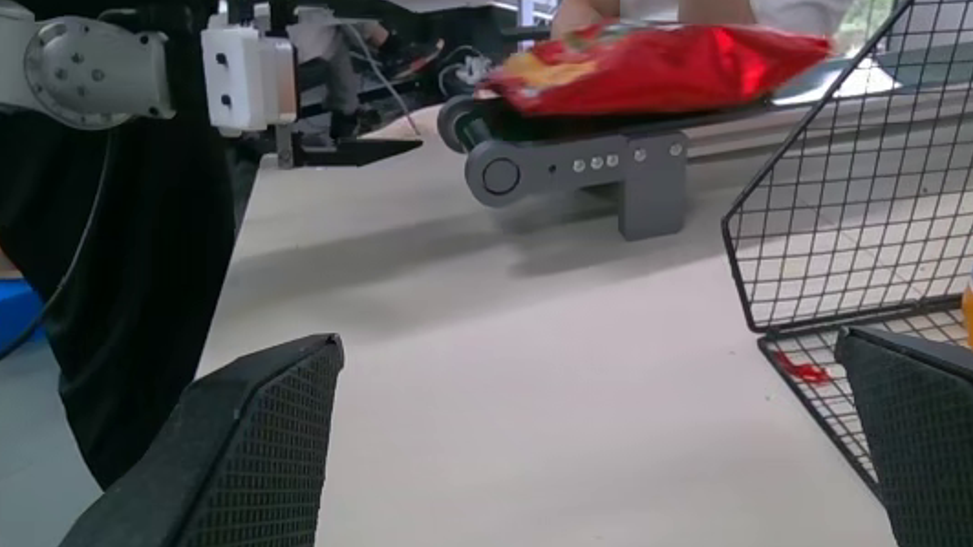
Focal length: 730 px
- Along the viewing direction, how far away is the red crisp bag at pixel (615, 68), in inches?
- 17.0 inches
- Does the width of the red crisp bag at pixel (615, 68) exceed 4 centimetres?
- Yes
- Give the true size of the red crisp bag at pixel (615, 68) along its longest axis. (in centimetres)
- 19.9 centimetres
